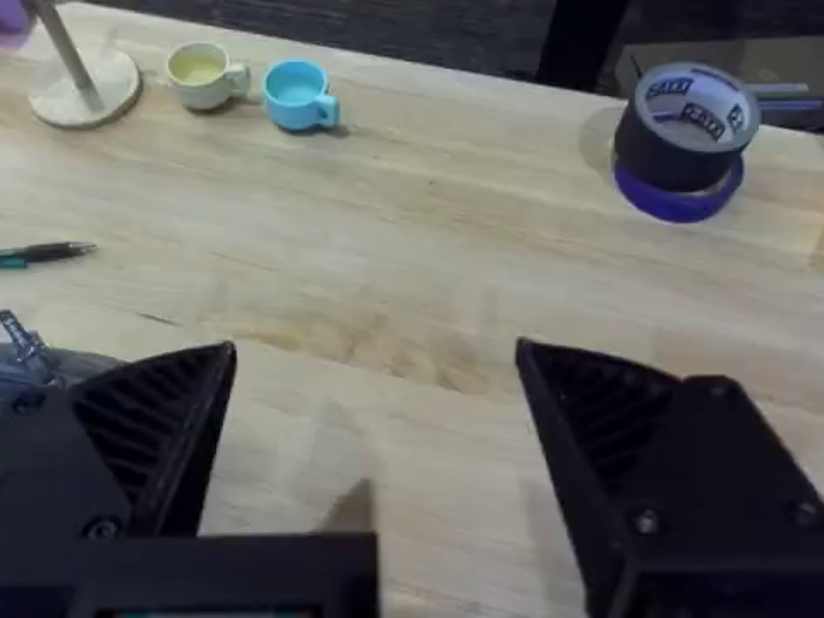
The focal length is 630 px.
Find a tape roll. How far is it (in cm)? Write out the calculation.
Location: (690, 121)
Edges: (656, 188), (716, 69)
Span in the image = √((716 - 656)² + (188 - 69)²) = 133 px
True span ≈ 10.5 cm
Distance from the camera = focal length · true span / span in the image = 630 · 10.5 / 133 = 49.7 cm
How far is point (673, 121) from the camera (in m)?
0.527
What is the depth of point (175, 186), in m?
0.534
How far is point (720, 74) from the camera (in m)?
0.492
